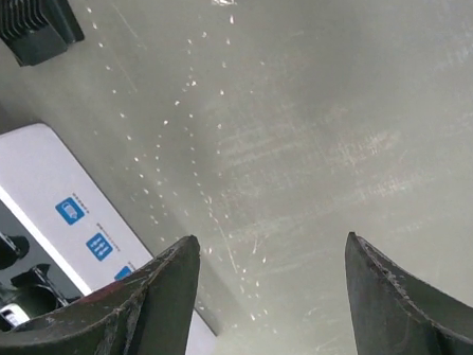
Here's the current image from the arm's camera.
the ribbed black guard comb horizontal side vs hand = left
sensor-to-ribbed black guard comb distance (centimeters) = 24.0
